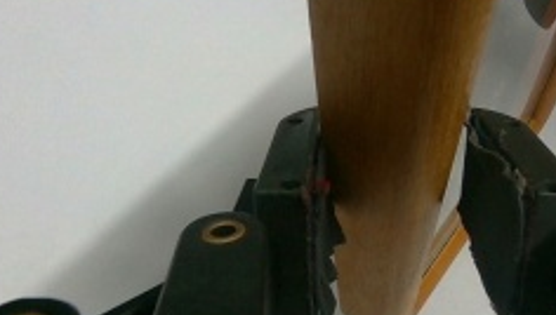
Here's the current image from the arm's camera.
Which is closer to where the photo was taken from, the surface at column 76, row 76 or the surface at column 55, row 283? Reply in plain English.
The surface at column 55, row 283 is closer to the camera.

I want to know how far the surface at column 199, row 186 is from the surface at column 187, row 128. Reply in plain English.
About 0.033 meters.

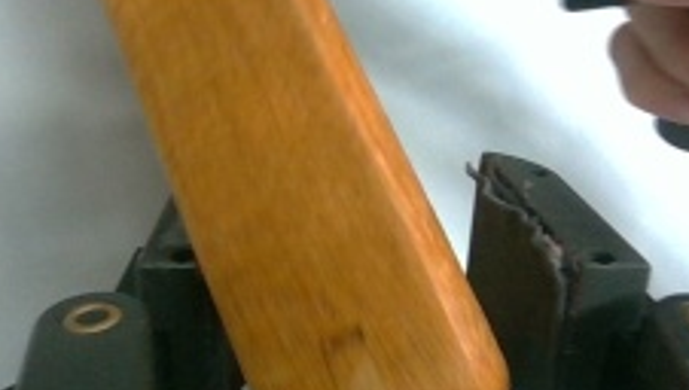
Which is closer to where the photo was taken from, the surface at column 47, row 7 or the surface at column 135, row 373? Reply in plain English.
The surface at column 135, row 373 is closer to the camera.

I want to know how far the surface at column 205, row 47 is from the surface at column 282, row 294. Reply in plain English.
About 0.033 meters.

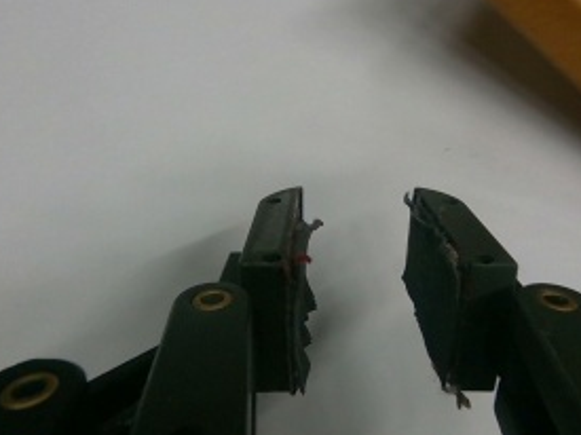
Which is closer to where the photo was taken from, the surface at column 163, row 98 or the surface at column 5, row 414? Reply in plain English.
The surface at column 5, row 414 is closer to the camera.

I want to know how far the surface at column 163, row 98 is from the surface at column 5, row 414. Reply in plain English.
About 0.121 meters.

